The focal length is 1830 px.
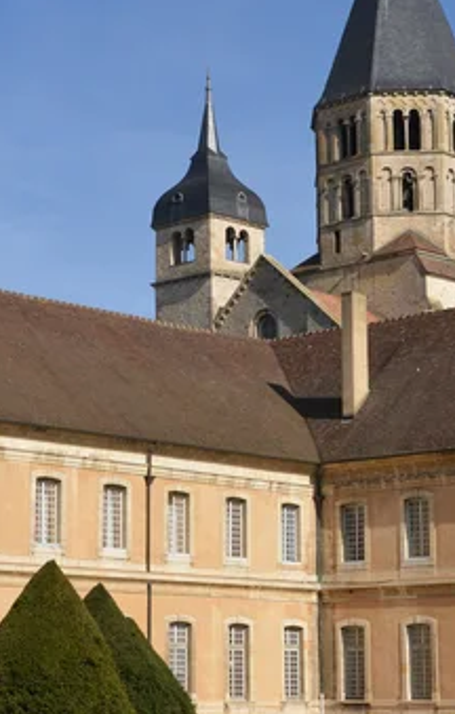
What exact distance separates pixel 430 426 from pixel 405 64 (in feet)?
118

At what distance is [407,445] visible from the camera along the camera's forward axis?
39274 mm

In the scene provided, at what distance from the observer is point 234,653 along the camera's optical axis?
39175 mm

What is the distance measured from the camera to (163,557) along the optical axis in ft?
124

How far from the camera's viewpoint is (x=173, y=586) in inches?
1490

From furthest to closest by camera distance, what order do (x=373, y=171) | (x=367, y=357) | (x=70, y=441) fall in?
1. (x=373, y=171)
2. (x=367, y=357)
3. (x=70, y=441)

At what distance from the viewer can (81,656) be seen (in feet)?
56.8

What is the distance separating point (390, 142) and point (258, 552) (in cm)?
3581

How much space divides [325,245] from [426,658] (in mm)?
37261

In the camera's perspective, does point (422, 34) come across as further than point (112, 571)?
Yes

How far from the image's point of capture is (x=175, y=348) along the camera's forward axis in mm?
42490

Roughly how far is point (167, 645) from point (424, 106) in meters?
39.7

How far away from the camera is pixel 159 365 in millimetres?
40898

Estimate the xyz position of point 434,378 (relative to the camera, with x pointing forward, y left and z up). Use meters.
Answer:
(41.14, -4.64, -0.47)

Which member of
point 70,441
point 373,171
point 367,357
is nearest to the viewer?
point 70,441

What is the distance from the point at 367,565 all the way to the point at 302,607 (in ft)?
5.92

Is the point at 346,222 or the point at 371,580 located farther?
the point at 346,222

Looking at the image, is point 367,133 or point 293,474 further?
point 367,133

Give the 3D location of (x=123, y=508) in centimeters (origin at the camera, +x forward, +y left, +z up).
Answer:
(3723, 212, -308)

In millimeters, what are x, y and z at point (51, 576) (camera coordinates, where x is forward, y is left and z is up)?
(17910, 1717, -2139)

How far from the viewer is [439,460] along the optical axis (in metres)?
38.8

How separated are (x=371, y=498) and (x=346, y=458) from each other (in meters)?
1.03

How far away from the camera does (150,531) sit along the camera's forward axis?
37.6 m
